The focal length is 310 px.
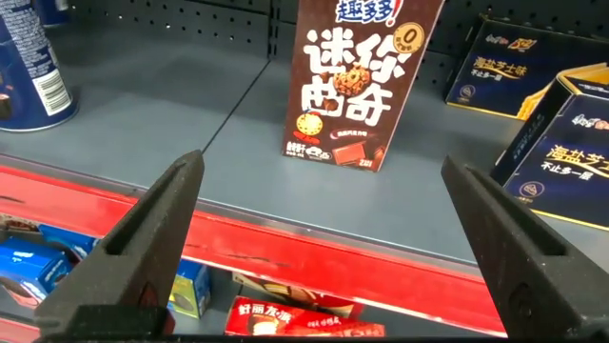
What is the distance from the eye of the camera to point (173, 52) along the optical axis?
0.421 meters

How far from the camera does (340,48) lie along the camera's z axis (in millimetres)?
216

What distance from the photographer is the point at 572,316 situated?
0.063m

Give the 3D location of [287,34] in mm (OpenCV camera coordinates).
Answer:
(-23, -184, 420)

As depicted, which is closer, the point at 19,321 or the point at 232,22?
the point at 232,22

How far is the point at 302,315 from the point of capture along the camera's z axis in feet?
1.594

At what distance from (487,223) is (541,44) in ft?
1.247

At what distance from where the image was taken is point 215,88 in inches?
14.30

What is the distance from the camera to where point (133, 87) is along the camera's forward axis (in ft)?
1.126

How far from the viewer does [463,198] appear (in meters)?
0.107

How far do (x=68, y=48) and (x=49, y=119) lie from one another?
198 mm

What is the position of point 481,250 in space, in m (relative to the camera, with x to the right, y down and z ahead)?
(0.055, 0.025, 0.096)

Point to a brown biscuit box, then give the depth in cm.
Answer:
[354,81], 23.1 cm

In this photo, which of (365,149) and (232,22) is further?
(232,22)

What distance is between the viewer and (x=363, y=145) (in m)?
0.267

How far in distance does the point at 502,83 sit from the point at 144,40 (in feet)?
1.604

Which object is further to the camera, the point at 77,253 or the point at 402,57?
the point at 77,253

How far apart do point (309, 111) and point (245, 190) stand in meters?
0.081
